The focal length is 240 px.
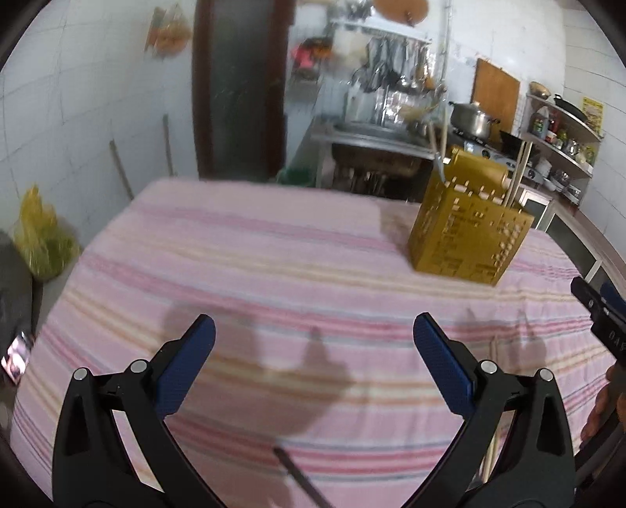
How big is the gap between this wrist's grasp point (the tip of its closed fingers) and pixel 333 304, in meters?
0.133

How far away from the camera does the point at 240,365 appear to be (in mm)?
194

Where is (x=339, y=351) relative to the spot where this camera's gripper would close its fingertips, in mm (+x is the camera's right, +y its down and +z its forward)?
(25, 64, 86)

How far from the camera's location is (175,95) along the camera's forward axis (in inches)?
47.52

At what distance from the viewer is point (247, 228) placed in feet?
1.145

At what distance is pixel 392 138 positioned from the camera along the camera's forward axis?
3.332 ft

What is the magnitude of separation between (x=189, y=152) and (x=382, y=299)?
5.735 ft

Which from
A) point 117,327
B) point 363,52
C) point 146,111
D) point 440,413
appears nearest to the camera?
point 440,413

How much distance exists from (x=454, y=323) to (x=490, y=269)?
11.6 centimetres

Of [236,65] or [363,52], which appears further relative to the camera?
[236,65]

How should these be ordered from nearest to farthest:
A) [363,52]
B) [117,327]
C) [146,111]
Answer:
[117,327]
[363,52]
[146,111]

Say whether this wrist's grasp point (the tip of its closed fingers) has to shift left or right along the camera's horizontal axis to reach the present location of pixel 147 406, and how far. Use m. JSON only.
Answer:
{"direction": "left", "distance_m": 0.045}

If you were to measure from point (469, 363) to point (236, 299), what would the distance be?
0.759 ft

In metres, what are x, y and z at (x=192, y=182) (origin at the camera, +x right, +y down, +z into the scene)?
(-0.253, -0.141, 0.449)

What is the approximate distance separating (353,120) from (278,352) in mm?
1382

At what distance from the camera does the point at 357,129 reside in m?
1.062

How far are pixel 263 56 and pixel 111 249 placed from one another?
1432 millimetres

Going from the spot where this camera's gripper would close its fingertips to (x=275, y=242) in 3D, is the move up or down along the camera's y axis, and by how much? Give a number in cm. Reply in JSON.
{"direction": "up", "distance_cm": 4.5}

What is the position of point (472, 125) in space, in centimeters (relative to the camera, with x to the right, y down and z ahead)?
(82.6, -64.3, 93.3)

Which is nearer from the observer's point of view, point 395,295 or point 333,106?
point 395,295

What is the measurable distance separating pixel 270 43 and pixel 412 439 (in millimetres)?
1693

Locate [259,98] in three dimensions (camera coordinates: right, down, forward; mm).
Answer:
(-333, -950, 1282)

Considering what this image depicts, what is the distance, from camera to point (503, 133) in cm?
102.6

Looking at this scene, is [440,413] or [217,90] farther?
[217,90]

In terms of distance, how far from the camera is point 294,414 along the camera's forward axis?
16.6cm

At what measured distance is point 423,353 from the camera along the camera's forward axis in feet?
0.309

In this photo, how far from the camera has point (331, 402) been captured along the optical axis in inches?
6.95
